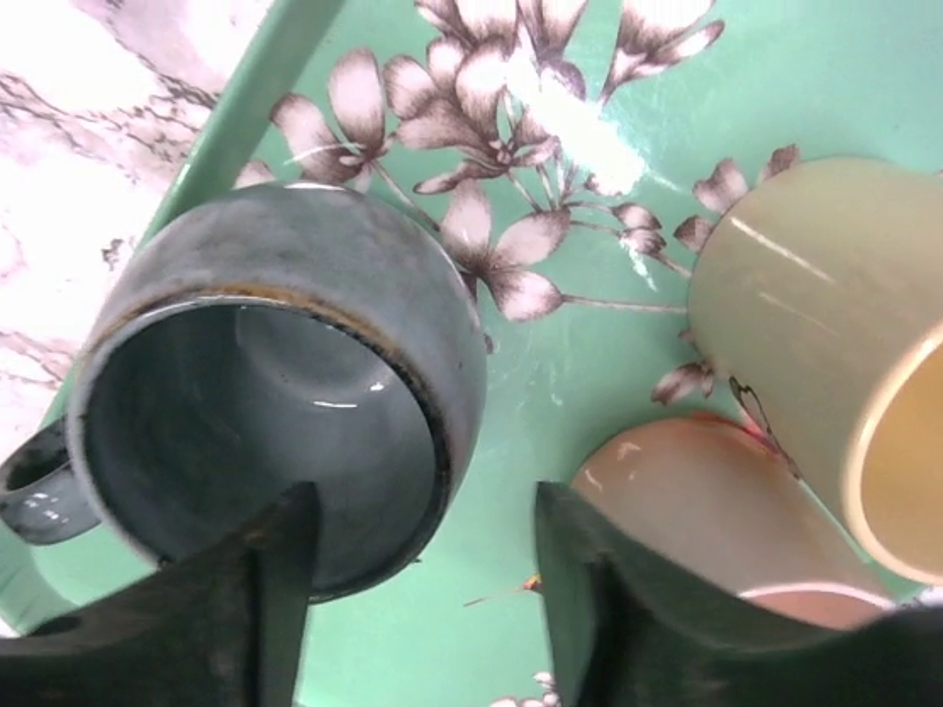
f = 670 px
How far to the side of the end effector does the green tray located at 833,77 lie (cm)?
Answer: My estimate is 11.4 cm to the right.
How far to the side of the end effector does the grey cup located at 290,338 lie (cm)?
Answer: My estimate is 4.6 cm to the left.
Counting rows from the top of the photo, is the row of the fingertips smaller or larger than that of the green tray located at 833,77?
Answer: The row number is larger for the fingertips.
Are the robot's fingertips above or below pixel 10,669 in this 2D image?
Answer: The robot's fingertips appear above pixel 10,669 in the 2D image.
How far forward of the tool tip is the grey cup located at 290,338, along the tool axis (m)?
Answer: 0.074 m or so.
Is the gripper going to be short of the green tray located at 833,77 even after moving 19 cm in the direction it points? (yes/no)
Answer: No
